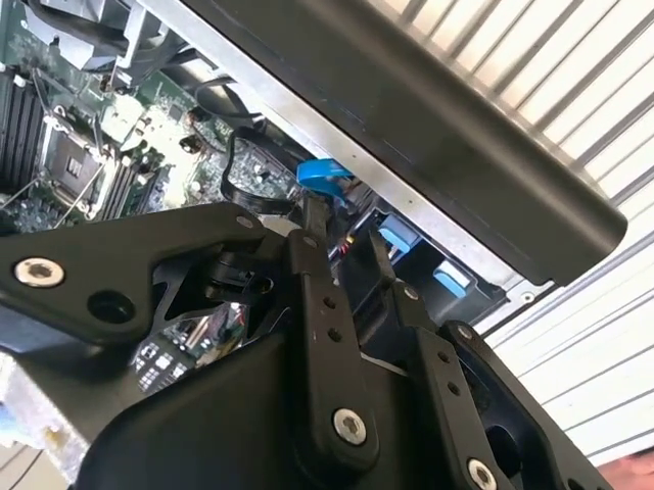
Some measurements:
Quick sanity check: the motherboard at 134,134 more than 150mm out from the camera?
Yes.
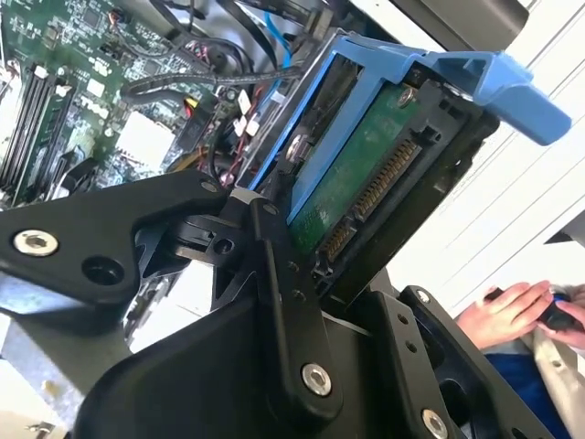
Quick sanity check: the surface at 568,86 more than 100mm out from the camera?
Yes.
